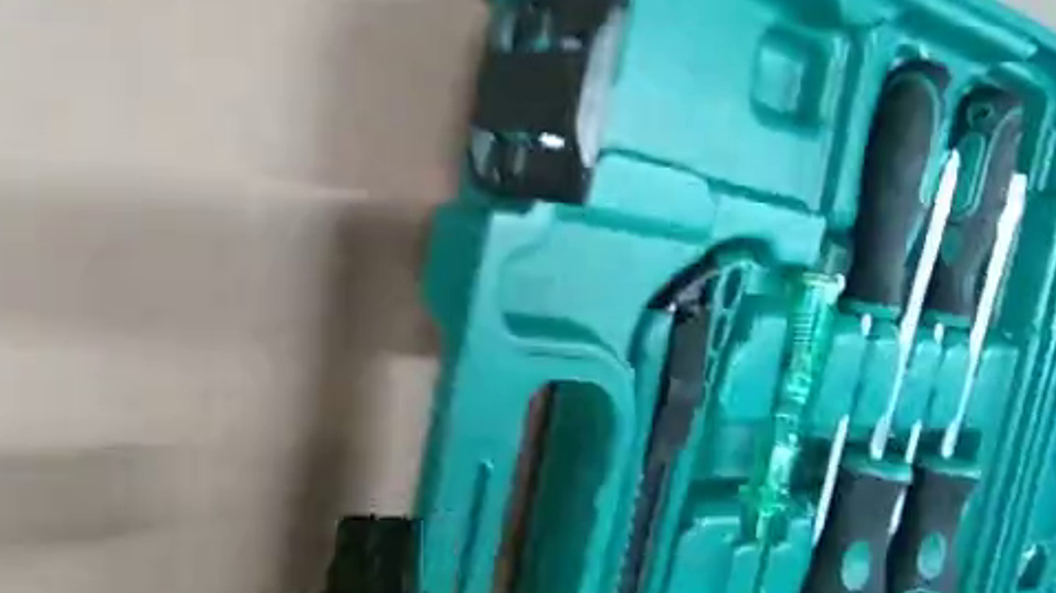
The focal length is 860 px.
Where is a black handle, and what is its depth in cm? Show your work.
Pixel: (988, 124)
Endpoints: (951, 313), (996, 88)
Size in the image = √((996 - 951)² + (313 - 88)²) = 229 px
Actual size ≈ 7.5 cm
Depth = focal length × actual size / size in the image = 860 × 7.5 / 229 = 28.2 cm
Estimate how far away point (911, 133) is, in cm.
25.9
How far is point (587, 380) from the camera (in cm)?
21.1
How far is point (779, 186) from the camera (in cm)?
25.4
